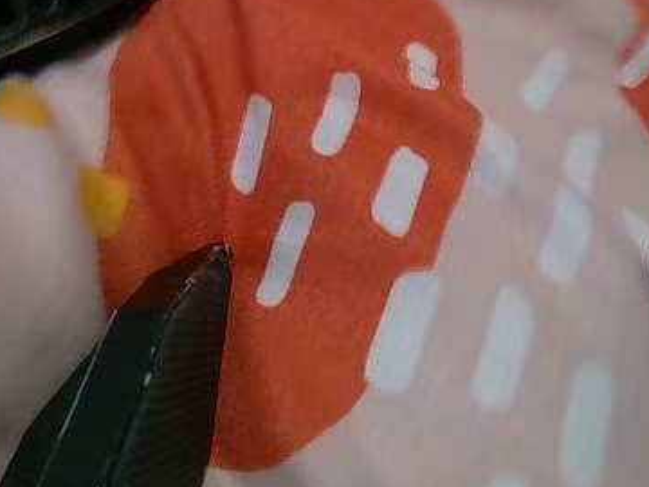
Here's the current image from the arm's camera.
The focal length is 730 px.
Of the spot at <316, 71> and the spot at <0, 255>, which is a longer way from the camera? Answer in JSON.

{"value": "spot at <316, 71>"}

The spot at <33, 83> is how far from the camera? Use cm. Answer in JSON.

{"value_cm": 11.1}

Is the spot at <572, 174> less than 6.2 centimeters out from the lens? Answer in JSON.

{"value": false}

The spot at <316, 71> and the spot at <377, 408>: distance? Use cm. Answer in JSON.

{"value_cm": 5.4}

